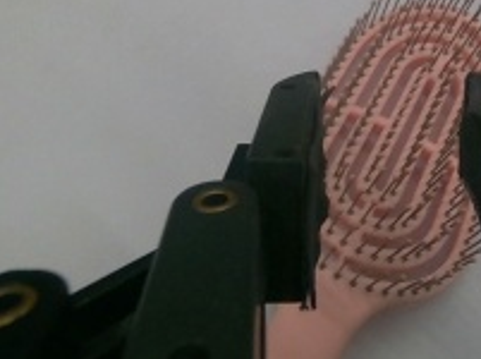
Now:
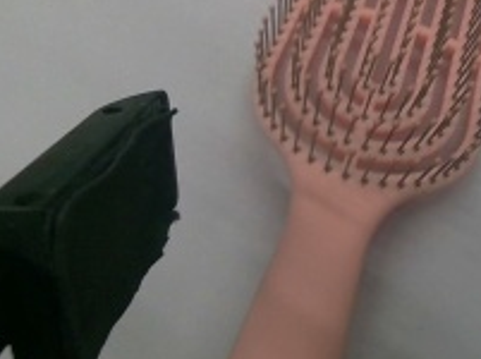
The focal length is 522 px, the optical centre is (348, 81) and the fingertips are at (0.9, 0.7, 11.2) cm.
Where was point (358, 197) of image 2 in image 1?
[345, 297]
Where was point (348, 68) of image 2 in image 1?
[356, 171]
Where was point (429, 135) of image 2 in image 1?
[418, 248]
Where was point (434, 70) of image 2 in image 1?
[433, 185]
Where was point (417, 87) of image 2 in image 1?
[415, 199]
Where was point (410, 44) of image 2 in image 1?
[415, 157]
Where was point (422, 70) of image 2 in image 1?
[422, 183]
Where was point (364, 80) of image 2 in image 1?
[369, 185]
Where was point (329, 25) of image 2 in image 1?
[345, 126]
